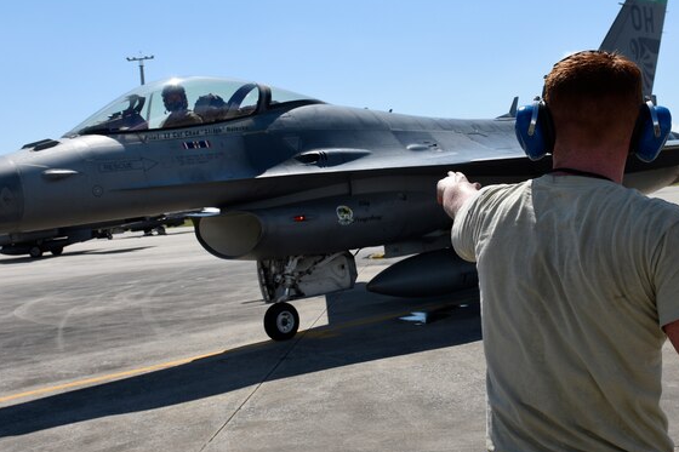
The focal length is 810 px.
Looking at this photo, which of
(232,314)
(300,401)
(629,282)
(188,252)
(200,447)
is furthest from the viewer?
(188,252)

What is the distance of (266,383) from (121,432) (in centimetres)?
166

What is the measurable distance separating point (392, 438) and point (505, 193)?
4.03 m

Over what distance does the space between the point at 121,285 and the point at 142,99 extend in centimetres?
1004

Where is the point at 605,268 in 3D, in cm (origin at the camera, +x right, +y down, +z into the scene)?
(58, 9, 175)

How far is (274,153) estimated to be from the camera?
10671 millimetres

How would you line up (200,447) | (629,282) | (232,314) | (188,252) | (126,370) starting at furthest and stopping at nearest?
1. (188,252)
2. (232,314)
3. (126,370)
4. (200,447)
5. (629,282)

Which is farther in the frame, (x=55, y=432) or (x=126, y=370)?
(x=126, y=370)

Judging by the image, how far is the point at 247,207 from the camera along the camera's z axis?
33.9ft

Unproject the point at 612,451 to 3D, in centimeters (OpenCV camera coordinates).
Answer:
(62, 51, 183)

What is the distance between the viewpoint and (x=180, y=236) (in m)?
48.7

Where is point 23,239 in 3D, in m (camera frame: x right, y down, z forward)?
(-12.35, 0.51, 32.06)

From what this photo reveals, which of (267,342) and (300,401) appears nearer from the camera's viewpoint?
(300,401)

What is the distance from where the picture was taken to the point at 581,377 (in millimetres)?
1845

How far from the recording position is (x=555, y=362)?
1869mm

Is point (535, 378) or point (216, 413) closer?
point (535, 378)

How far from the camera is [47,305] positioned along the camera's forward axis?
1606cm

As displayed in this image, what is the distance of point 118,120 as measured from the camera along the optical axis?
9624 millimetres

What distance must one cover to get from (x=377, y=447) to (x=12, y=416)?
3750mm

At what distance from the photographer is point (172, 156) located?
9.71 metres

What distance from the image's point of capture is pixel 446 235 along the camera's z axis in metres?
12.2

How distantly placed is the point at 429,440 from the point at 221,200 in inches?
213

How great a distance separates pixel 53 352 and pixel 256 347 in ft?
9.45
